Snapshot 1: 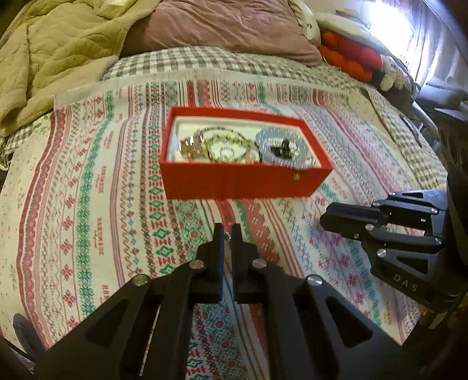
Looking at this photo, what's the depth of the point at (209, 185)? 168mm
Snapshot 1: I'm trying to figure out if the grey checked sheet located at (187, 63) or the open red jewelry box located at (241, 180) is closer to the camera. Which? The open red jewelry box
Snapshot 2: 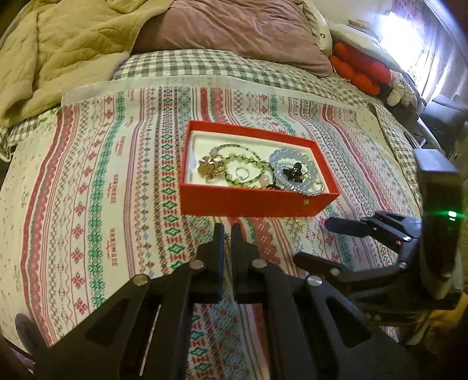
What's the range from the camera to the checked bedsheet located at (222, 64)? 352mm
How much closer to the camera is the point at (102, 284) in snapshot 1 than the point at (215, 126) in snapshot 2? 86mm
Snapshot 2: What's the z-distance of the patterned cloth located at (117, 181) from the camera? 187mm
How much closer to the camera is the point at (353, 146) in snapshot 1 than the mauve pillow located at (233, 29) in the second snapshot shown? 131mm
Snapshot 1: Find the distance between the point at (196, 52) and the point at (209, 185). 407mm
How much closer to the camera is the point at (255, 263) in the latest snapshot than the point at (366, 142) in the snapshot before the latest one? 241mm
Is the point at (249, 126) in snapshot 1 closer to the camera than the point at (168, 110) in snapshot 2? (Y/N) Y
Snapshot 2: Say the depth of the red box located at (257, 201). 172mm
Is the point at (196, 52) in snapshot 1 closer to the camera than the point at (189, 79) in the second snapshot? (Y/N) N
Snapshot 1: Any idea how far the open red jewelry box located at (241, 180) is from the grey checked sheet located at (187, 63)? 320mm
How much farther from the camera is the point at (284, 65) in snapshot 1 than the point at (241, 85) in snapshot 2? 97mm
